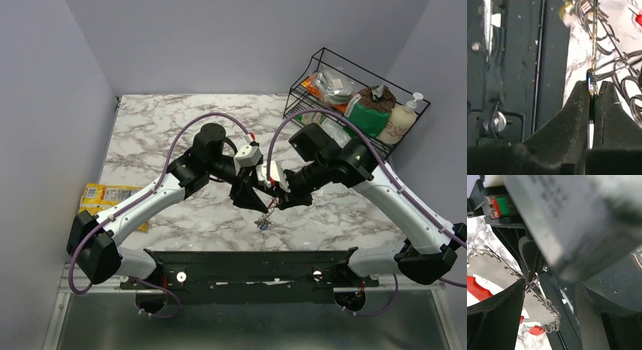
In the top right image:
The distance between the lens and the spot at pixel (598, 115) is ten centimetres.
The distance between the lens and the spot at pixel (577, 40) is forty centimetres.
The distance between the lens and the spot at pixel (579, 139) is nine centimetres.
The distance between the lens and the spot at pixel (583, 114) is ten centimetres.
The distance between the lens and the spot at pixel (483, 110) is forty-five centimetres.
The distance between the lens and the spot at pixel (559, 72) is forty-two centimetres.
